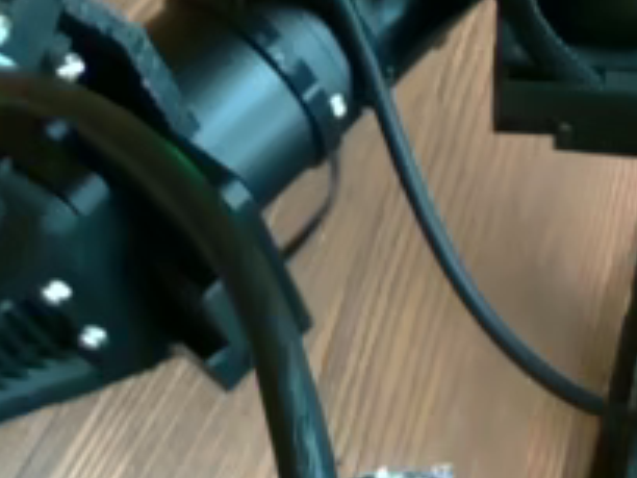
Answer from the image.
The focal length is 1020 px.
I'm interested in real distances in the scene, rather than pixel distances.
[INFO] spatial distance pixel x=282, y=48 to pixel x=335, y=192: 10.4 inches.
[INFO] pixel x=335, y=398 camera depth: 18.8 inches.
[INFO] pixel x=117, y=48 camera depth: 8.1 inches.
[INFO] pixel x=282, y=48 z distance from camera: 9.6 inches.
